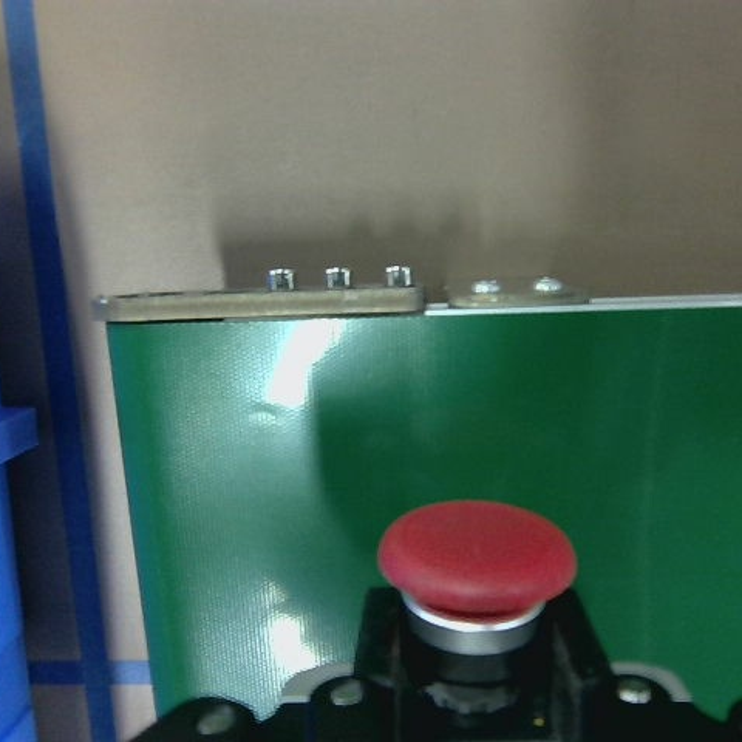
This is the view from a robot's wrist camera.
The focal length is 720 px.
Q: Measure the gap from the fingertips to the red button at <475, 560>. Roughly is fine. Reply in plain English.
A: The gap is 0.03 meters.
